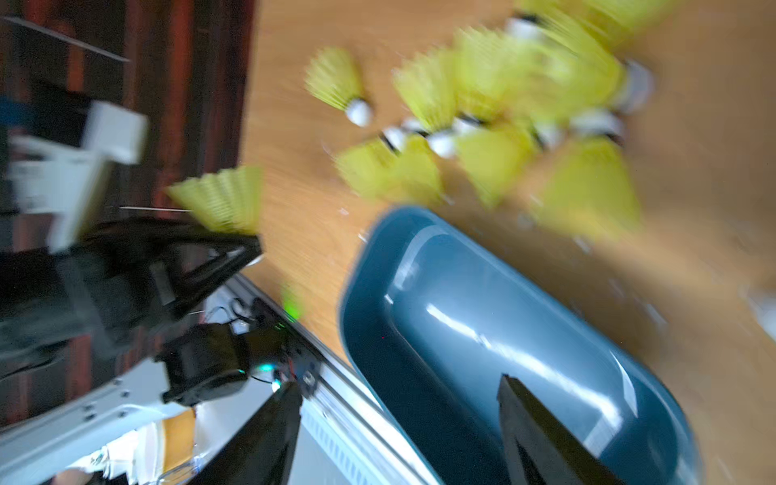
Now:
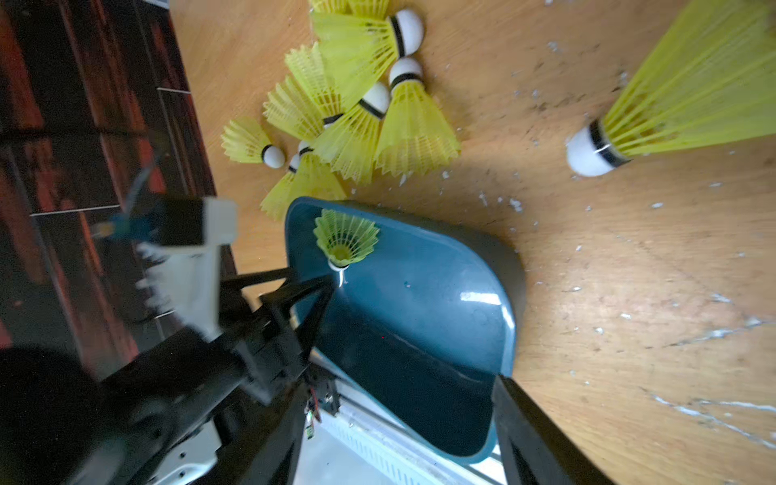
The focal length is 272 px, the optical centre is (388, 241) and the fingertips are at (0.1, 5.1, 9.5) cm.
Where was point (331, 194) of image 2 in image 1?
[425, 192]
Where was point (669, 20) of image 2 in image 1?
out of view
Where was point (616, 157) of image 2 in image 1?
out of view
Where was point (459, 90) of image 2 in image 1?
[650, 177]
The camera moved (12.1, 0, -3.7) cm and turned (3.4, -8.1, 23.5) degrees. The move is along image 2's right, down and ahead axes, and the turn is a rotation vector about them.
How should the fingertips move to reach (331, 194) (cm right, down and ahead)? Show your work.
In image 1: (425, 192)
Lens distortion: small
Without the rotation = (425, 192) rotated by (-3.4, 8.1, -23.5) degrees = (444, 188)
Disparity in x = 444 - 331 = 113 px
Pixels from centre = 444 - 388 = 56 px
Depth = (focal length × move right - pixels from centre × move ahead) / disparity = (272 × 12.1 - 56 × (-3.7)) / 113 = (3291.2 - (-207.2)) / 113 = 3498.4 / 113 = 31.0 cm
Right of the camera ≈ -6.5 cm
Down from the camera ≈ -5.0 cm
From the fingertips = (right, down, depth) - fingertips = (-6.5, -5.0, 31.0) - (0.1, 5.1, 9.5) = (-6.6, -10.1, 21.5) cm
Would the fingertips close on that exact spot? no
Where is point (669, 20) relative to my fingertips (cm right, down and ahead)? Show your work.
In image 1: out of view, so can't triangulate
Estimated depth ≈ 12.8 cm
Right of the camera ≈ 13.3 cm
Down from the camera ≈ -9.8 cm
From the fingertips = (right, down, depth) - fingertips = (13.3, -9.8, 12.8) - (0.1, 5.1, 9.5) = (13.2, -14.9, 3.3) cm
Would the fingertips close on that exact spot? no
